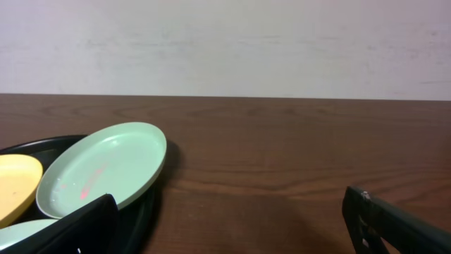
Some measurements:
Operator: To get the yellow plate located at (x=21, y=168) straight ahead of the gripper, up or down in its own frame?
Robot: down
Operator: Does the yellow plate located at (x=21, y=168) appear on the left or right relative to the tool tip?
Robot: left
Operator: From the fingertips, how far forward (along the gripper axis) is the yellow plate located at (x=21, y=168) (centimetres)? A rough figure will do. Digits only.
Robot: 23
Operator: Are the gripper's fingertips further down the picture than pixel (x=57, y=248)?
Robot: no
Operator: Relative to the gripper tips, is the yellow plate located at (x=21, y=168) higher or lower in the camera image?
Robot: higher
